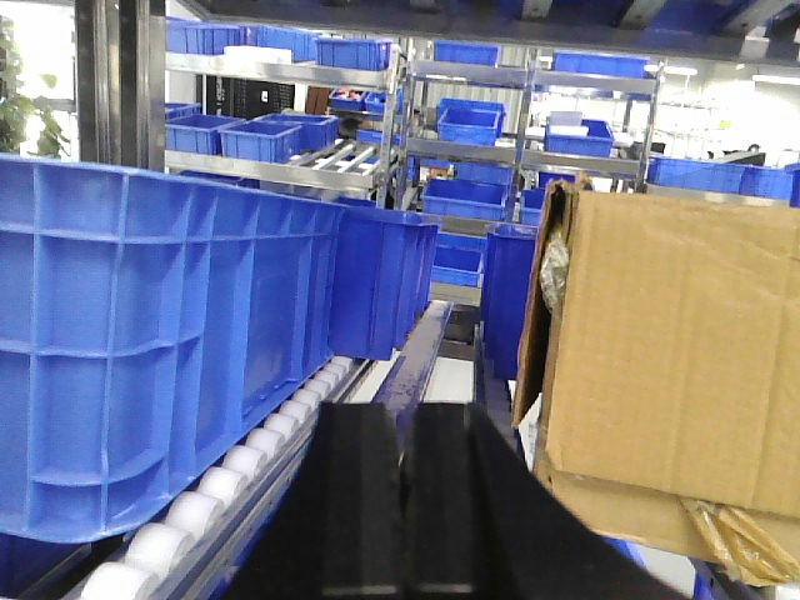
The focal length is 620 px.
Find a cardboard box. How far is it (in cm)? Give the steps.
Position in the image: (675, 363)
Edge pixels: (650, 545), (688, 200)
Apparent size = sqrt((688 - 650)^2 + (545 - 200)^2) = 347 px
True size ≈ 19.3 cm
Distance from the camera = focal length * true size / apparent size = 620 * 19.3 / 347 = 34.5 cm
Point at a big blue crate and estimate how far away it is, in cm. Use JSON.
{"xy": [150, 363], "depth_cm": 29.9}
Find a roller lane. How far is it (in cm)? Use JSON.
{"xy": [236, 480], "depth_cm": 38.0}
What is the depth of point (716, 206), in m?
0.327
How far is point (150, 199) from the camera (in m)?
0.273
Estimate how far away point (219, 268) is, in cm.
35.7
